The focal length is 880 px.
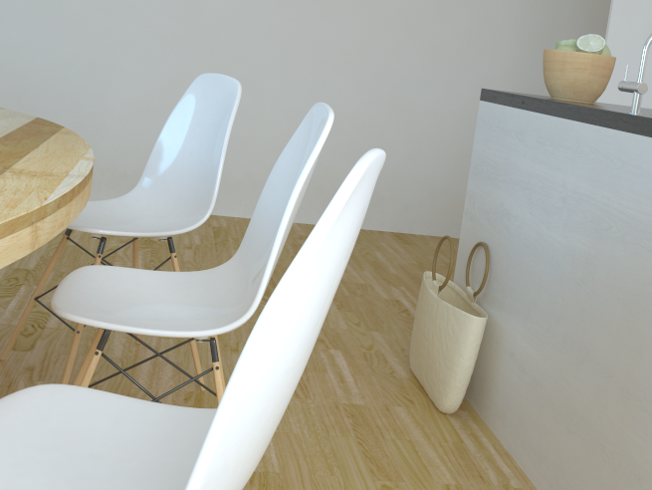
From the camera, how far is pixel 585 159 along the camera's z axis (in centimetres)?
212

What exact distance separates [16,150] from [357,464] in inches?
44.7

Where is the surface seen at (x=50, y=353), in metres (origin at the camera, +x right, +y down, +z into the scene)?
(-0.84, 0.33, 2.71)

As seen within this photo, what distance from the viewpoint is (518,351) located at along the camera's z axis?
2.44m

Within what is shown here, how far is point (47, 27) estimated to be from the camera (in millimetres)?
4699

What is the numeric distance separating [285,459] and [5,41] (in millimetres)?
3370

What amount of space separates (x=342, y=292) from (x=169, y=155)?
1.35 m

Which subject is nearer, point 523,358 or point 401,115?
point 523,358

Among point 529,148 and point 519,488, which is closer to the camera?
point 519,488

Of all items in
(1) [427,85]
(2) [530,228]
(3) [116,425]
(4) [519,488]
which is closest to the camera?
(3) [116,425]

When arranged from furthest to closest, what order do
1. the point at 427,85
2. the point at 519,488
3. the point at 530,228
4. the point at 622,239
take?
the point at 427,85
the point at 530,228
the point at 519,488
the point at 622,239

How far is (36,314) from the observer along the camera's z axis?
303cm

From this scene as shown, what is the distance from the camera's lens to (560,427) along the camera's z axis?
7.11 feet

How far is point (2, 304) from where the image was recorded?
3083 millimetres

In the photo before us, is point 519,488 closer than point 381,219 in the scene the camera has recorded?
Yes

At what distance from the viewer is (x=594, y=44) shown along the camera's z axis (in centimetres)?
247

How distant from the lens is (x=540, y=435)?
2.28m

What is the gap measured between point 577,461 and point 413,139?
10.8 ft

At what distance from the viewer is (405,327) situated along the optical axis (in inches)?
136

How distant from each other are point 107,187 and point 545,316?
3.26 metres

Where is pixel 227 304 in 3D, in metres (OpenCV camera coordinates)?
(-0.20, 0.12, 1.84)

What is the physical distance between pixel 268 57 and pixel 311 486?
325 cm

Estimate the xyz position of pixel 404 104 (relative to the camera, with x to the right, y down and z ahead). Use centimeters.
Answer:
(46, -82, 511)
